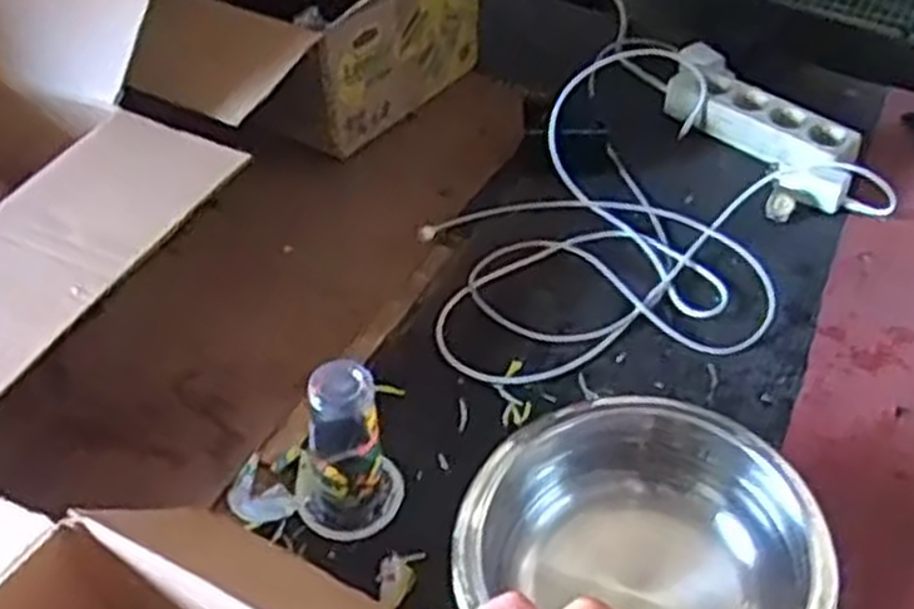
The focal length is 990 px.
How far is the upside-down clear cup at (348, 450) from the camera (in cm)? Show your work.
Edge pixels: (347, 358), (346, 541)
True size ≈ 12.1 cm
Apparent size = √((347 − 346)² + (541 − 358)²) = 183 px
Distance from the camera = focal length × true size / apparent size = 990 × 12.1 / 183 = 65.5 cm
